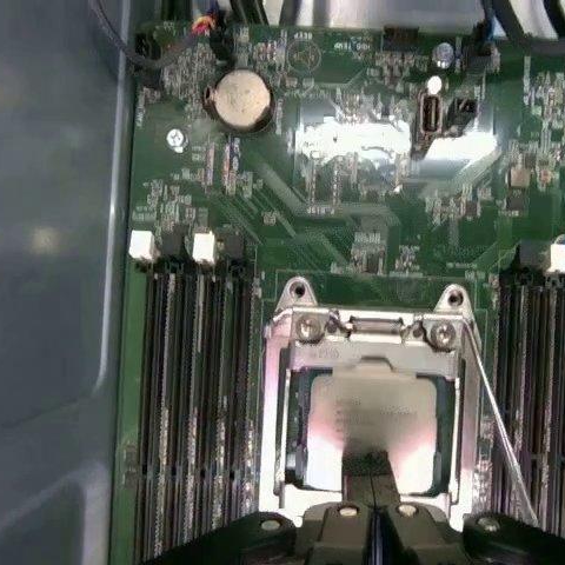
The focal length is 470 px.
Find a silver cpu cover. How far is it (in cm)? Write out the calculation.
Pixel: (378, 371)
Edge pixels: (264, 398), (478, 408)
Size in pixels = sqrt((478 - 264)^2 + (408 - 398)^2) = 214 px
Actual size ≈ 7.5 cm
Depth = focal length * actual size / size in pixels = 470 * 7.5 / 214 = 16.5 cm
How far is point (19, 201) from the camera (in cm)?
11.4
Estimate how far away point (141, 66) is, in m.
0.15
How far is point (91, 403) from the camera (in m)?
0.15
